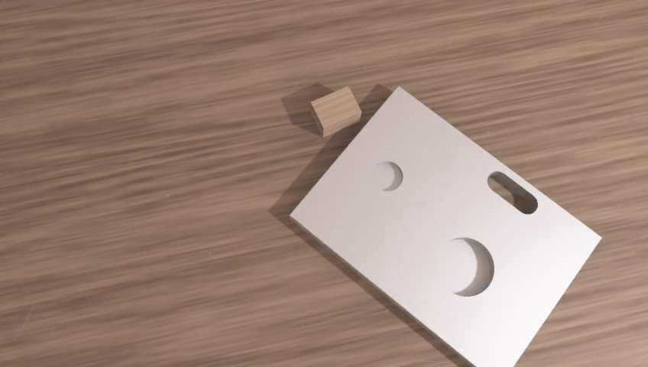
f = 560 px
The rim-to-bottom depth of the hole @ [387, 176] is 5 millimetres.
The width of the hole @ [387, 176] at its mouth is 22 millimetres.
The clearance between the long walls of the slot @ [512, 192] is 16 millimetres.
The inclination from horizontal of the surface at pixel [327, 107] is 0°.
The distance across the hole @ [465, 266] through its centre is 41 millimetres.
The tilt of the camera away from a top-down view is 14°.
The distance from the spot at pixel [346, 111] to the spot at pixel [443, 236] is 113 millimetres.
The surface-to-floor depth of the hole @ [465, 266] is 10 millimetres.
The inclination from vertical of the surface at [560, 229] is 90°.
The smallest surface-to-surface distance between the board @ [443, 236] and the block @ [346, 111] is 7 millimetres.
